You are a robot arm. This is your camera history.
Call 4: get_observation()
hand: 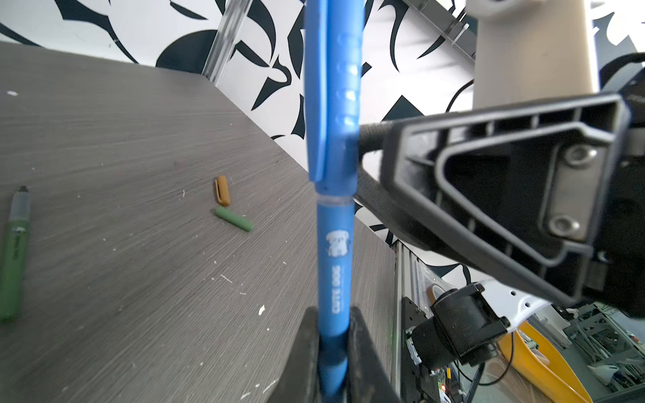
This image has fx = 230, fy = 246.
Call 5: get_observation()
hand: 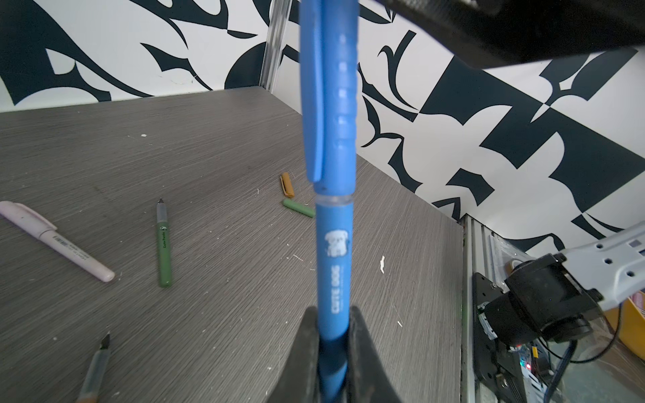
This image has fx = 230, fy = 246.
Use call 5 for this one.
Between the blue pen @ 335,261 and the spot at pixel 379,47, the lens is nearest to the blue pen @ 335,261.
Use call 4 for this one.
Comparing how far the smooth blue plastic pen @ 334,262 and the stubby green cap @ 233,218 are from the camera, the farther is the stubby green cap.
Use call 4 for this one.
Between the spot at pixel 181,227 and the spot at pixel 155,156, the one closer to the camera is the spot at pixel 181,227.
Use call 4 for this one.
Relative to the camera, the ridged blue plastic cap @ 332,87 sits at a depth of 5.5 centimetres.
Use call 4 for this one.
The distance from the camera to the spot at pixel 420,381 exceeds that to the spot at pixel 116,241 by 11.2 centimetres.
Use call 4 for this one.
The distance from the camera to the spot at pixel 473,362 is 31.4 centimetres.
